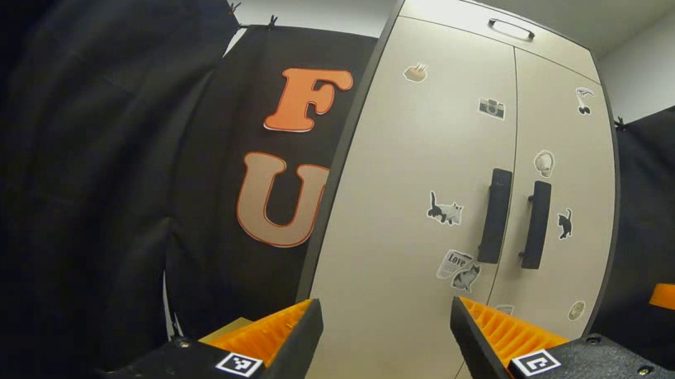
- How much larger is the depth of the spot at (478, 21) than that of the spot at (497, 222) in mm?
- 114 millimeters
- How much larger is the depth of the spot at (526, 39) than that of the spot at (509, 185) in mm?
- 87 millimeters
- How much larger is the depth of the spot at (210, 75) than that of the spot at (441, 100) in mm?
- 448 millimeters
